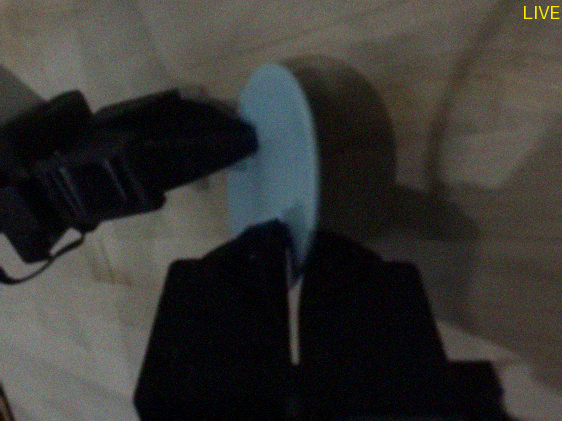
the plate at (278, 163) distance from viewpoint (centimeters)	20.4
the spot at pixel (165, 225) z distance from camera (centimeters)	34.2
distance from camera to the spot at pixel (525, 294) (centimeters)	18.2
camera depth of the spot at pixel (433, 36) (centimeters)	17.6
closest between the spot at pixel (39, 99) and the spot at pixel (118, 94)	spot at pixel (39, 99)
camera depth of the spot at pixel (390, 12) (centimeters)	18.5
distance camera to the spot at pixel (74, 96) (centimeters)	25.0
